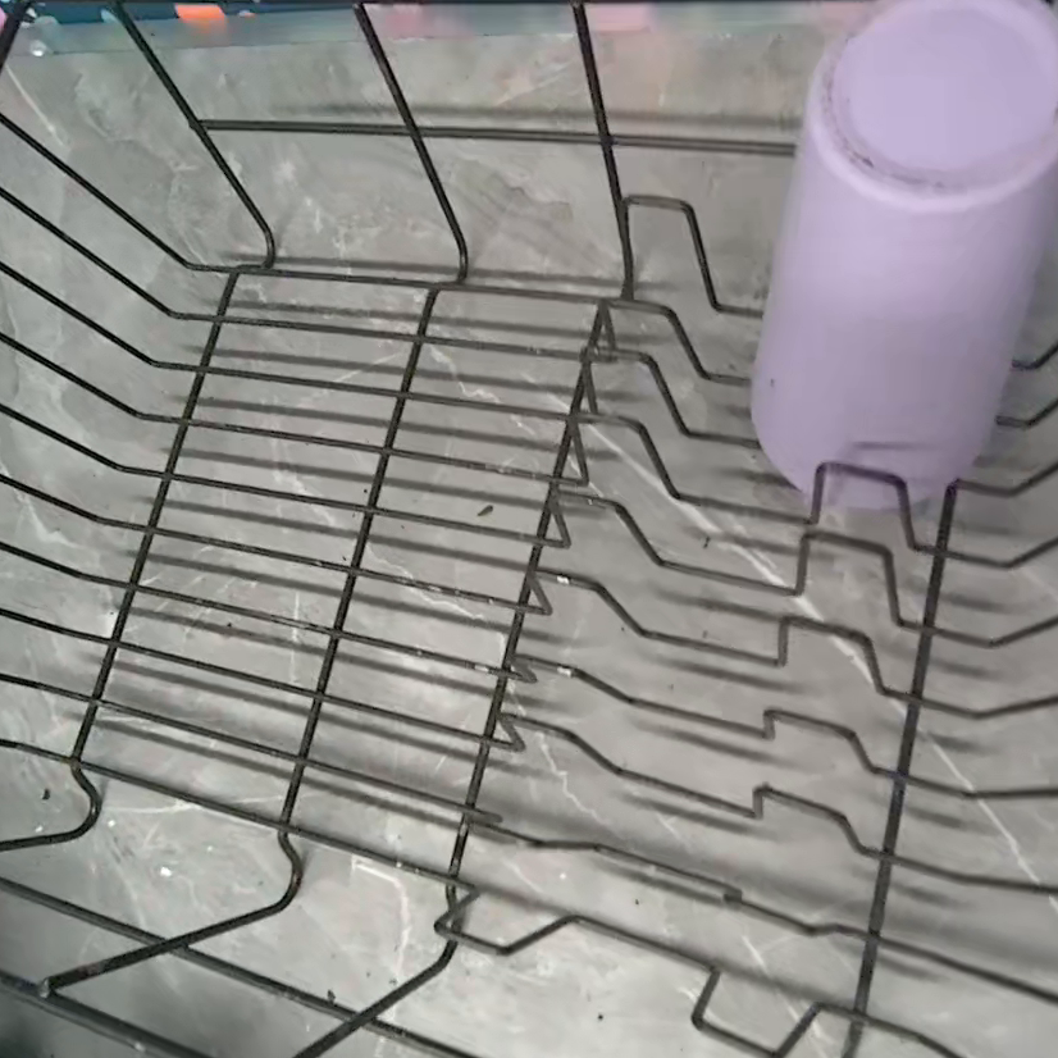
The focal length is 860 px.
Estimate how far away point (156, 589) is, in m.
0.406
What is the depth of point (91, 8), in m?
0.526
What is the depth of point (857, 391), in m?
0.248
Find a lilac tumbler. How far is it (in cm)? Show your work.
Pixel: (911, 270)
Endpoints: (785, 208), (1037, 273)
Size in the image = sqrt((1037 - 785)**2 + (273 - 208)**2) = 260 px
Actual size ~ 6.3 cm
Depth = focal length * actual size / size in the image = 860 * 6.3 / 260 = 20.8 cm
